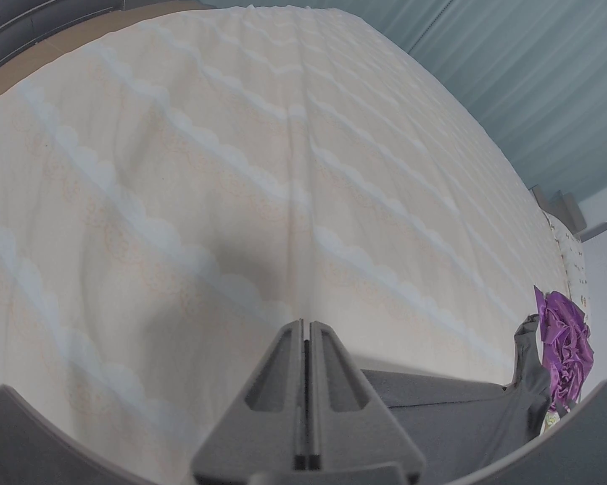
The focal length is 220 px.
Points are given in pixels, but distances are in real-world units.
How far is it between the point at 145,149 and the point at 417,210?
0.255 meters

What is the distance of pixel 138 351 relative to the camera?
3.50 inches

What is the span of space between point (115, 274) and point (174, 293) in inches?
1.33

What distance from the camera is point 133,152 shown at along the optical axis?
115 millimetres

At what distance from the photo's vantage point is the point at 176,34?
15.8 cm

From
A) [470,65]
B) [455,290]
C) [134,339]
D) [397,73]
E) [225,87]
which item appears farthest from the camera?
[470,65]

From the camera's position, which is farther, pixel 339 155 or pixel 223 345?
pixel 339 155

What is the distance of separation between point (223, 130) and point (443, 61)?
52.79 inches

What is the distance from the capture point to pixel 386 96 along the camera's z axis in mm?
313

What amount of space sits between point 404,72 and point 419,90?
0.278 feet

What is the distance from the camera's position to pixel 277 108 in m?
0.186

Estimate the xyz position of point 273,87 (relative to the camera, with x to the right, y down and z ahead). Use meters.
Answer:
(-0.032, -0.163, 0.195)

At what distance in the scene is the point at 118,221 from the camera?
102 millimetres

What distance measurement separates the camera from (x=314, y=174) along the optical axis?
0.174 meters

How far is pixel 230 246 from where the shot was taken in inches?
5.06

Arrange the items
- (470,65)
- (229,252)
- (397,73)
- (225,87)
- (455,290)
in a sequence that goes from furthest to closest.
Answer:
1. (470,65)
2. (397,73)
3. (455,290)
4. (225,87)
5. (229,252)

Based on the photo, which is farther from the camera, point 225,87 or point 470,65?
point 470,65

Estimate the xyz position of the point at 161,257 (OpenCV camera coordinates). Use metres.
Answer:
(-0.079, 0.010, 0.109)

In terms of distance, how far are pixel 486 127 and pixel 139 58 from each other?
159.3 cm

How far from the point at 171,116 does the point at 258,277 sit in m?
0.138

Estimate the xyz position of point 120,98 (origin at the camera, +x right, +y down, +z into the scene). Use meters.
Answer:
(-0.146, -0.108, 0.117)

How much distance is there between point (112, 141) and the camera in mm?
108

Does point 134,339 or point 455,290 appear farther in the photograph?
point 455,290
